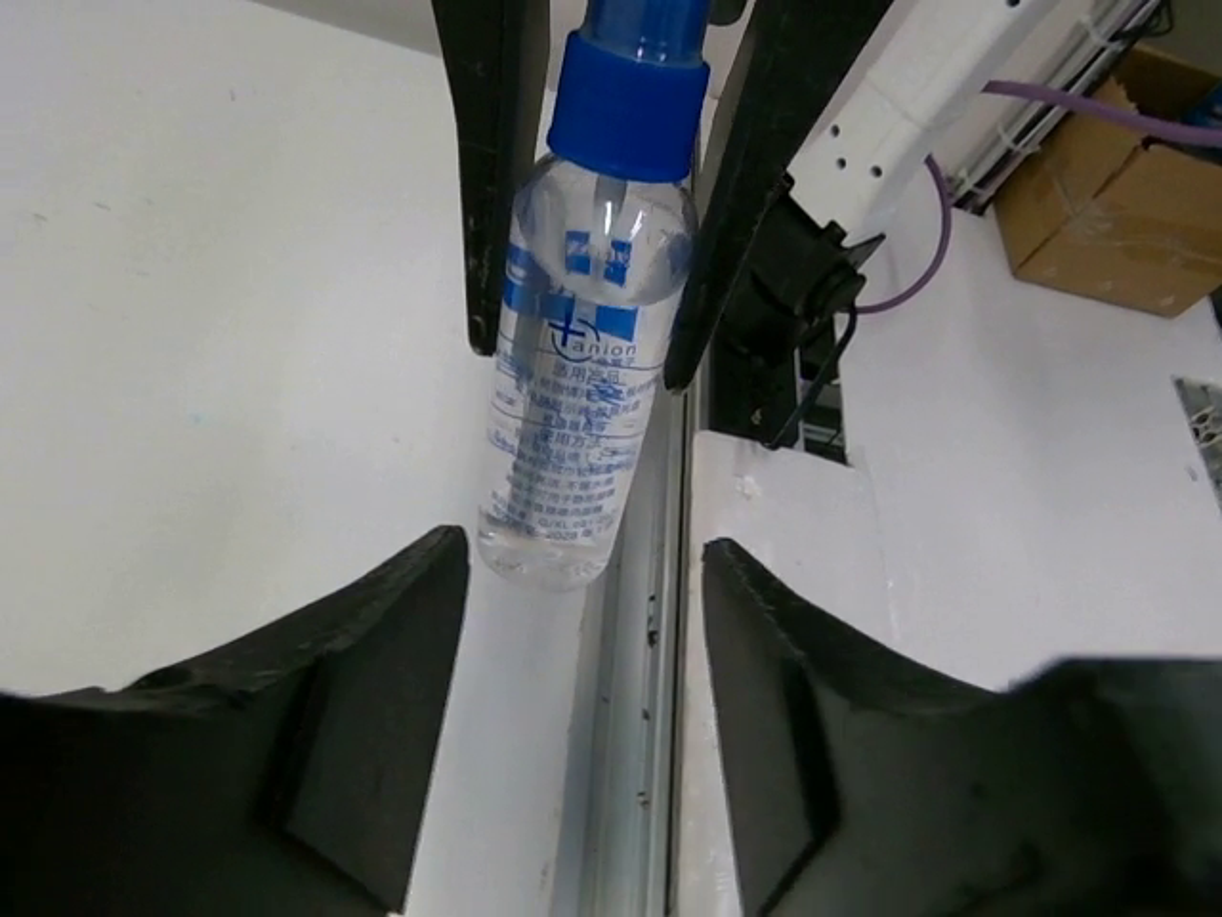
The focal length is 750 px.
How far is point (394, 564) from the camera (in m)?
0.123
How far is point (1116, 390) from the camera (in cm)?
71.3
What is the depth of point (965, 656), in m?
0.525
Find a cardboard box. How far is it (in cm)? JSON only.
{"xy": [1110, 218], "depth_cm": 67.5}
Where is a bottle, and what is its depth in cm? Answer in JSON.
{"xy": [604, 211], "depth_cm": 11.6}
